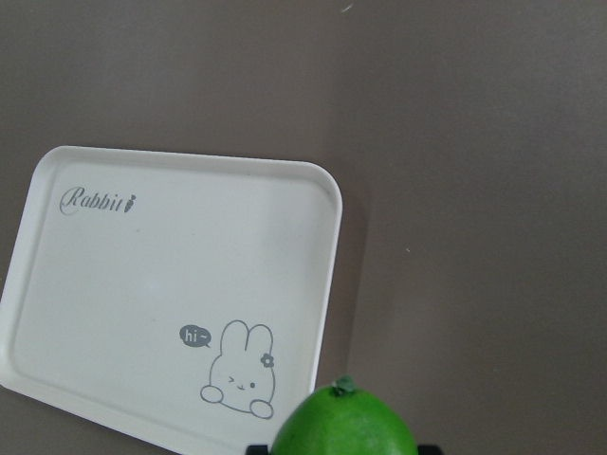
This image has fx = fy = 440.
The estimated depth of the spot at <462, 163> from the camera is 29 cm.
The estimated depth of the spot at <591, 154> from the camera is 27 cm.
The estimated depth of the spot at <483, 417> from the camera is 26 cm.
The estimated depth of the spot at <299, 276> from the camera is 32 cm.
The estimated depth of the spot at <438, 386> from the camera is 27 cm.
The estimated depth of the spot at <571, 338> from the camera is 25 cm.
